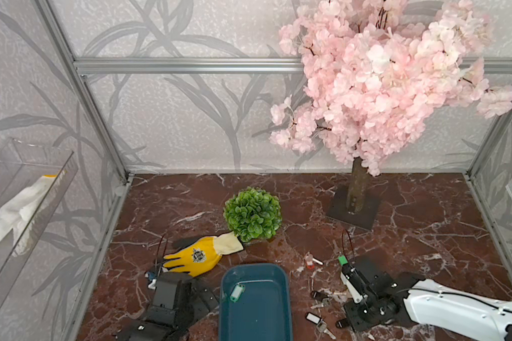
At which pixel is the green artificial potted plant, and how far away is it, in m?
(253, 213), 0.953 m
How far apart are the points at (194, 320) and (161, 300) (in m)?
0.15
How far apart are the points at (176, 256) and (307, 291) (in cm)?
36.3
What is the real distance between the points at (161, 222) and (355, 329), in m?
0.65
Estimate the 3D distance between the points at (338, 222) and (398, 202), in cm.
21.4
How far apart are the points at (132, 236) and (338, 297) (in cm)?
61.2
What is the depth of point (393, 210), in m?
1.13
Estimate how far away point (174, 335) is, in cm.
61.4
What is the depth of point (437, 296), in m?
0.58
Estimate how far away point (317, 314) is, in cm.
91.8
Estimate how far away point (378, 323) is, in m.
0.80
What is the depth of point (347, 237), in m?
1.07
